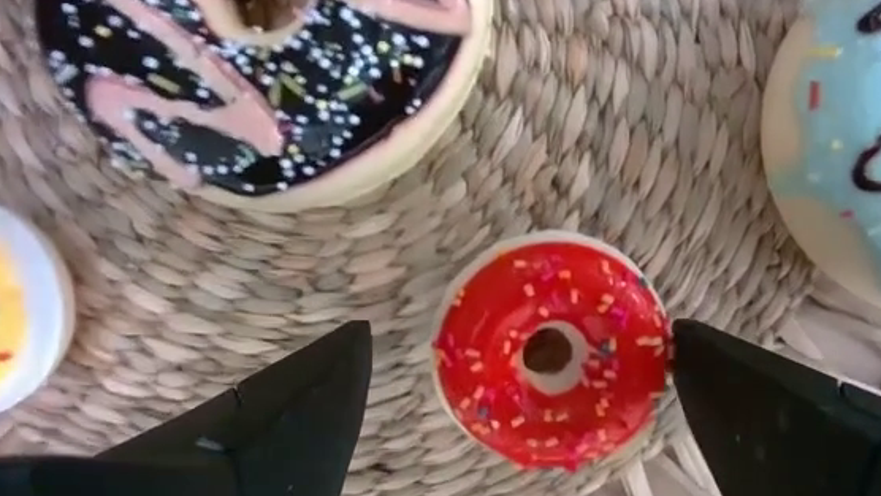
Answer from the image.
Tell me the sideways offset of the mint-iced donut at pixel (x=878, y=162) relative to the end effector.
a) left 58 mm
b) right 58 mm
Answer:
b
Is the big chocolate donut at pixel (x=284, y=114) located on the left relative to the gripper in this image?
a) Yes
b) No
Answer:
a
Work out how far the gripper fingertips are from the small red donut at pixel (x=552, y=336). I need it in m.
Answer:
0.005 m
